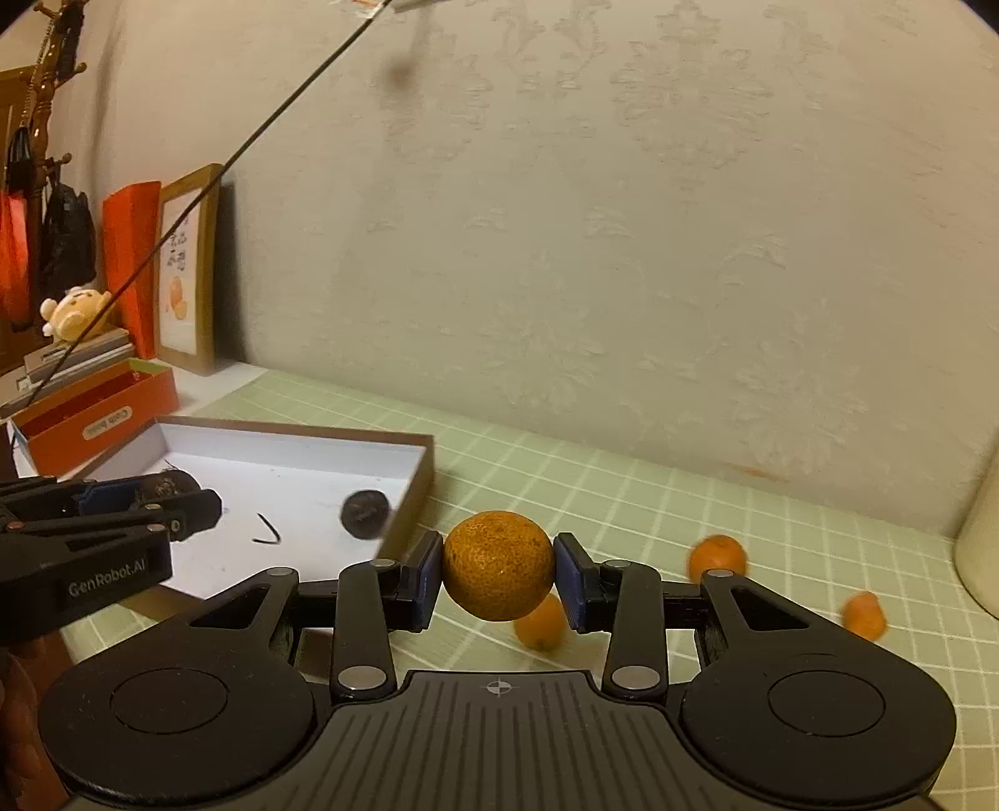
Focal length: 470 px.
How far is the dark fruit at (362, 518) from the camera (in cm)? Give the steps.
Physical size ≈ 3.8 cm
Edge pixels: (354, 537), (375, 490)
Size in pixels = sqrt((375 - 354)^2 + (537 - 490)^2) = 51 px
Distance = focal length * physical size / size in pixels = 470 * 3.8 / 51 = 35.0 cm
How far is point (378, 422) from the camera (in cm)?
49.5
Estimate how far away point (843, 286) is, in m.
0.308
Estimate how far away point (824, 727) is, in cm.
3.9
